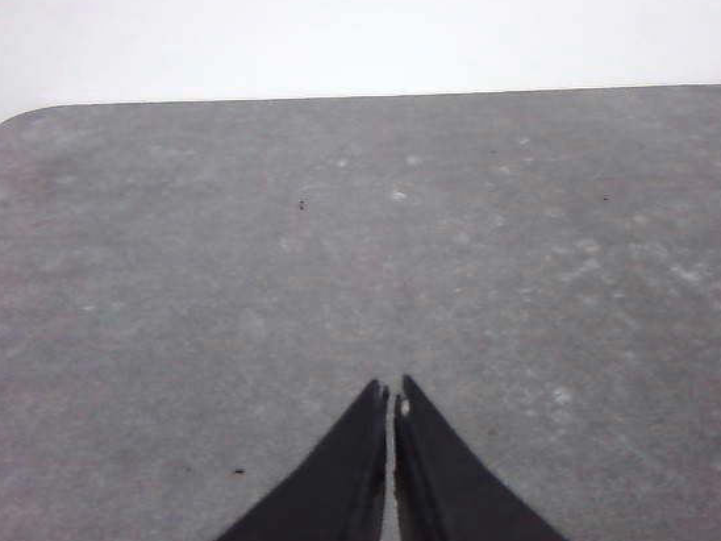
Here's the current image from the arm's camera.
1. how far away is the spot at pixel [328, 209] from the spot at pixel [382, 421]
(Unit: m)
I'd say 0.36 m.
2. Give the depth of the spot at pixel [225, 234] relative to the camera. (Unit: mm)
About 435 mm from the camera.
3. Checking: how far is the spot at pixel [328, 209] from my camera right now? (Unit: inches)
Somewhere near 18 in.
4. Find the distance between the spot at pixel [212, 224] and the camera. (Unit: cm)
It's 45 cm away.
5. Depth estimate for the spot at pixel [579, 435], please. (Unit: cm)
About 26 cm from the camera.
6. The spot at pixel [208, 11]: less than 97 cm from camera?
yes
